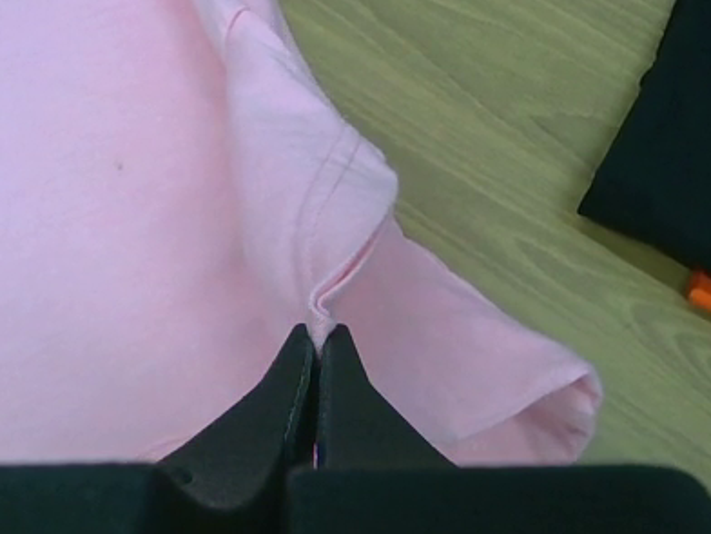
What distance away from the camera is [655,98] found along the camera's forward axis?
319mm

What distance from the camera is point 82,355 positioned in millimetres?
297

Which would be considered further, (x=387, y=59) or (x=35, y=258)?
(x=387, y=59)

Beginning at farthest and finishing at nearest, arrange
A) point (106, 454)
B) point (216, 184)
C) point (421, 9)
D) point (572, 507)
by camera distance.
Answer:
point (421, 9)
point (216, 184)
point (106, 454)
point (572, 507)

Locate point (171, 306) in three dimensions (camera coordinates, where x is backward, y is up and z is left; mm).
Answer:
(-305, -17, 78)

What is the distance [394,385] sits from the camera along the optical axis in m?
0.26

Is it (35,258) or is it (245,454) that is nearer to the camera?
(245,454)

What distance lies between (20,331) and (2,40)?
14.2 centimetres

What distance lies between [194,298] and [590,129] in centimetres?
20.0

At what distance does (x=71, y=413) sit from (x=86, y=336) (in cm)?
3.1

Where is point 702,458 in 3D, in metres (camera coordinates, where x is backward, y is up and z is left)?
(-0.303, -0.080, -0.146)

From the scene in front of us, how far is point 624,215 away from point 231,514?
0.938ft

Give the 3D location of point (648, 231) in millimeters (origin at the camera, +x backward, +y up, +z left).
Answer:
(-301, 15, -123)

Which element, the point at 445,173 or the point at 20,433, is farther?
the point at 445,173

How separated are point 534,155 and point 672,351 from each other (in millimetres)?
107

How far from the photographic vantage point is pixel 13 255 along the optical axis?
308 millimetres

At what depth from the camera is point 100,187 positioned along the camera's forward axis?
31.8cm

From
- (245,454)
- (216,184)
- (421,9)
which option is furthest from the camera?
(421,9)

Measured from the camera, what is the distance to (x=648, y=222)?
0.30 metres

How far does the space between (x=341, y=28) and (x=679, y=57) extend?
15.9 centimetres

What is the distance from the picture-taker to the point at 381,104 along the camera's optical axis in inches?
13.33

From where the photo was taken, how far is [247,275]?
311 mm

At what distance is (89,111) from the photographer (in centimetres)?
32.7
